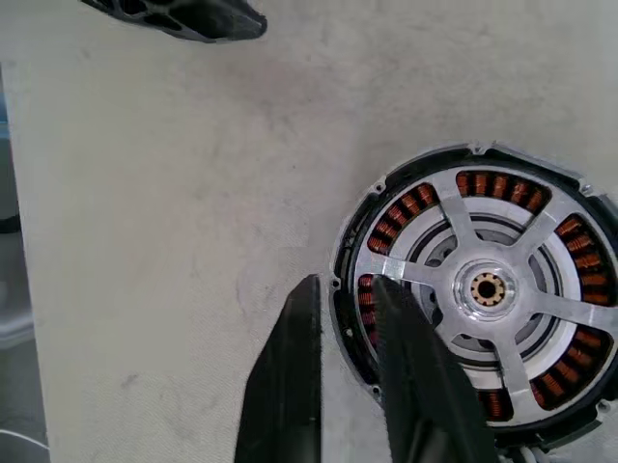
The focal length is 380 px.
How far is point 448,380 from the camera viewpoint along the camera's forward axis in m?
0.06

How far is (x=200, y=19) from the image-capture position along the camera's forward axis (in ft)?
0.38

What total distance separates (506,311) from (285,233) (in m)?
0.09

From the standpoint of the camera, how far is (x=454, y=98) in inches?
6.43

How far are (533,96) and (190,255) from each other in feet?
0.52

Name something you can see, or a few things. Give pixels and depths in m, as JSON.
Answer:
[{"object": "spoked rotor", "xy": [488, 289], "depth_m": 0.108}]

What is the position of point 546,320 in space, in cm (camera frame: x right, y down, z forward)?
(6.7, 2.5, 10.4)

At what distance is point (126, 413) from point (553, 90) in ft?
0.72

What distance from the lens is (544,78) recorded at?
160 millimetres

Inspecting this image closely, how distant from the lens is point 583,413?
9.9cm

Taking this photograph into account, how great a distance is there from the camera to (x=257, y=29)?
12.0 cm

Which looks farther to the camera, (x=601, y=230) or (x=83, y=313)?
(x=83, y=313)

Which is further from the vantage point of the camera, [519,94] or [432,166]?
[519,94]

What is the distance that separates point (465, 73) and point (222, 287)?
0.459 ft

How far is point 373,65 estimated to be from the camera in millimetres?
173

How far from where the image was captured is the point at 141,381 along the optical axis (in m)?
0.15

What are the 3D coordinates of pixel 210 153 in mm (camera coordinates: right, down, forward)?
(-43, -36, 174)
